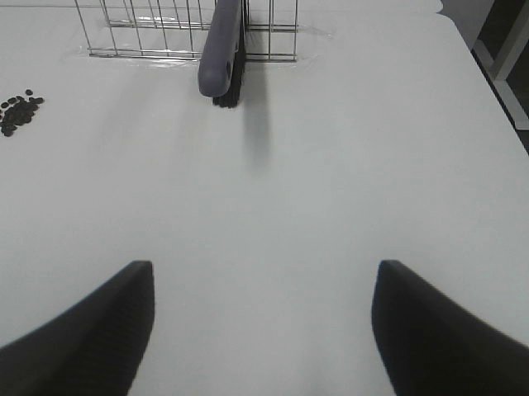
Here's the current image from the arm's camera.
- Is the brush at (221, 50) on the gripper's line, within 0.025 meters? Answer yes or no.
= No.
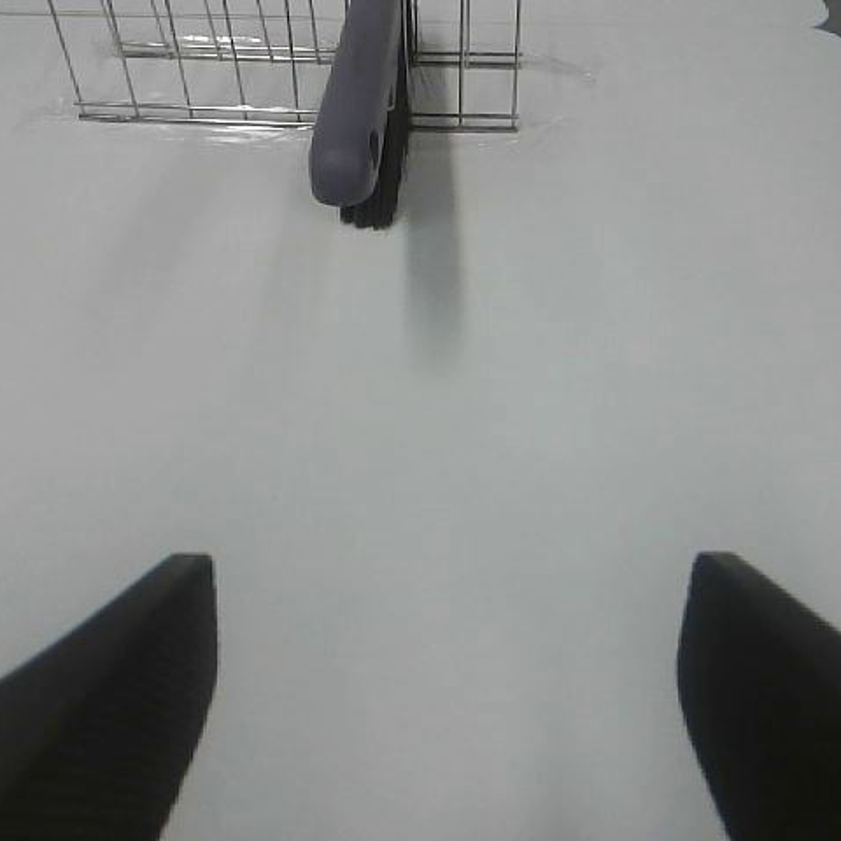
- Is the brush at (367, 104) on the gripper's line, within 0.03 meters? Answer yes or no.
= No.
